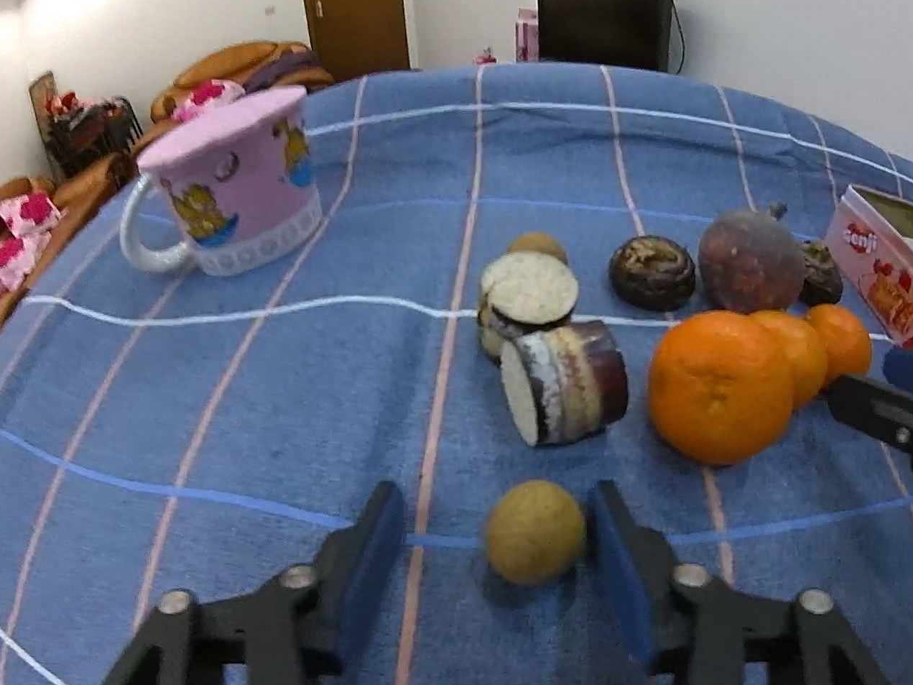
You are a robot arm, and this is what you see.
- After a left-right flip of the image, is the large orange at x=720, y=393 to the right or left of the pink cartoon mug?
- left
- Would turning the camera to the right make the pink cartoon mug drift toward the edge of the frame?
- yes
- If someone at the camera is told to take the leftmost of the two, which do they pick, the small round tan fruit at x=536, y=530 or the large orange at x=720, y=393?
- the small round tan fruit
